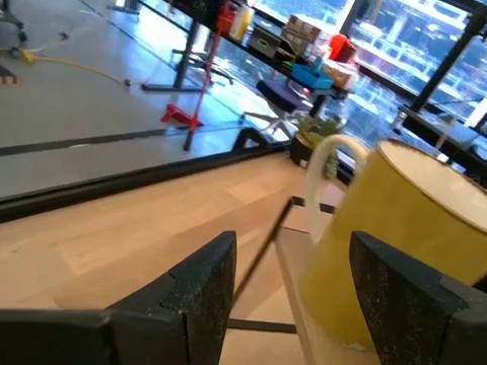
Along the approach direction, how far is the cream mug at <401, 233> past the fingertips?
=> Roughly 50 mm ahead of the tips.
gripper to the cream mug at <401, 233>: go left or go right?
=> Right, as far as I can tell.
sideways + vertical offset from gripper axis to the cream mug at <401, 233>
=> Shift 60 mm to the right and 23 mm down.
